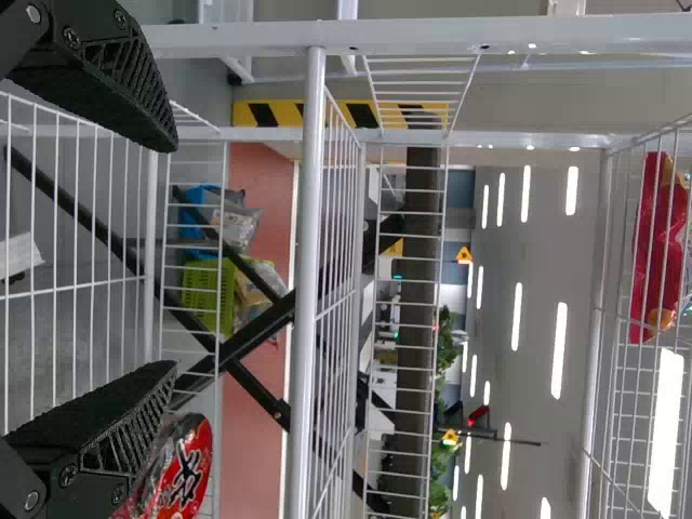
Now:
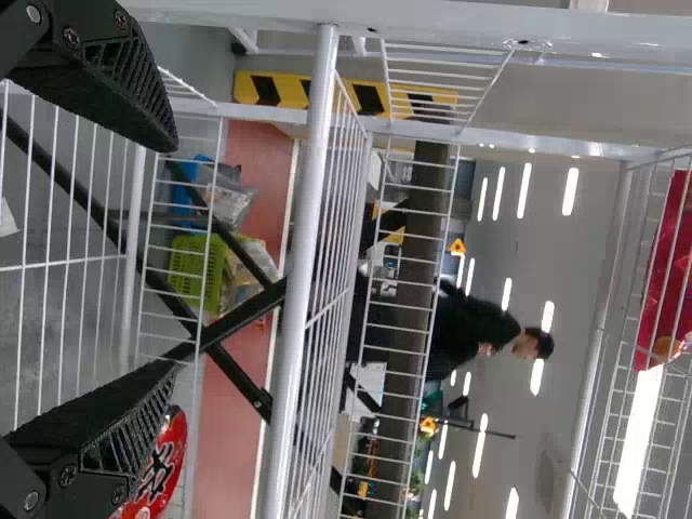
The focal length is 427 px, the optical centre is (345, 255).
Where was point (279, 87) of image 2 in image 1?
[275, 111]
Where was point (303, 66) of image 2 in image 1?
[296, 91]
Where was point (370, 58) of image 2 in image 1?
[360, 78]
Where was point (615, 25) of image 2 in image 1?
[560, 26]
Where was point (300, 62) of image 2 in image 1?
[293, 87]
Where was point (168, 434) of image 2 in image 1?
[194, 441]
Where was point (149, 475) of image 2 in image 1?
[180, 481]
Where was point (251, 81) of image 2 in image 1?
[248, 109]
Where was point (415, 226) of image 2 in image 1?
[413, 226]
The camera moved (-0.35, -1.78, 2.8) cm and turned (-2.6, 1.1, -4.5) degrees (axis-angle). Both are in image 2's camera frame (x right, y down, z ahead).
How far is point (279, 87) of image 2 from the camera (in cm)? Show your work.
Match in image 1: (275, 111)
Lens distortion: small
Without the rotation = (275, 111) rotated by (2.6, -1.1, 4.5) degrees = (278, 83)
Shift in y = 83 − 87 = -4 px, too small to triangulate
Depth by eye ≈ 151.6 cm
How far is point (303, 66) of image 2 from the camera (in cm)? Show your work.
Match in image 1: (296, 91)
Lens distortion: small
Without the rotation = (296, 91) rotated by (2.6, -1.1, 4.5) degrees = (301, 64)
Shift in x = 301 − 303 = -2 px, too small to triangulate
Depth by eye ≈ 148.0 cm
